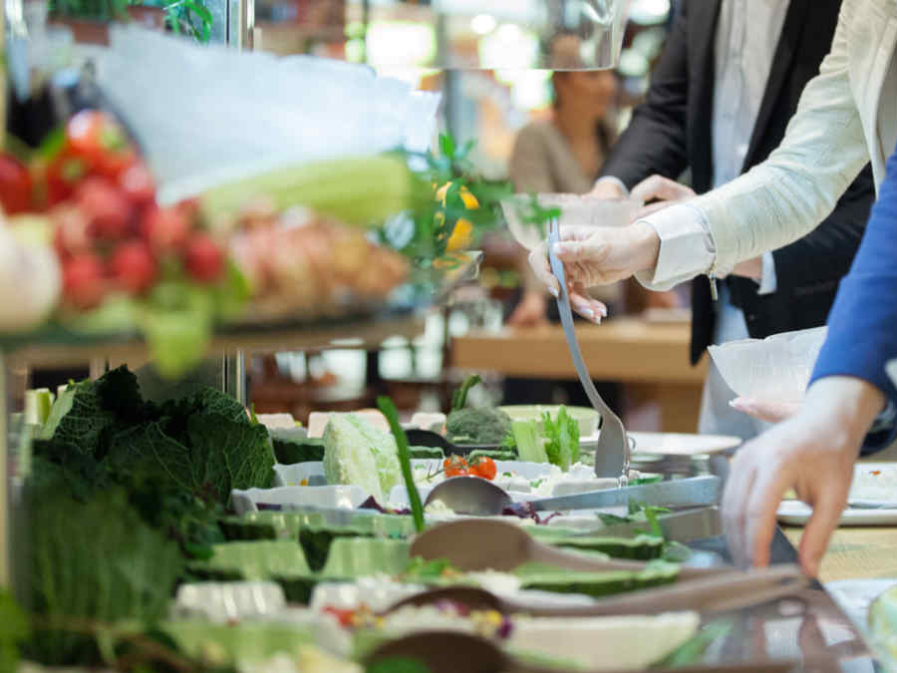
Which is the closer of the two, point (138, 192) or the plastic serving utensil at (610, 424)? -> point (138, 192)
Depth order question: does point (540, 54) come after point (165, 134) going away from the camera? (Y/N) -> Y
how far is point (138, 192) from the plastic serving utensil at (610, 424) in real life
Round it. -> ~3 ft
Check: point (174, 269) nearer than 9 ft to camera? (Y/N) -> Y
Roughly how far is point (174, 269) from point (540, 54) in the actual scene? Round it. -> ~4 ft
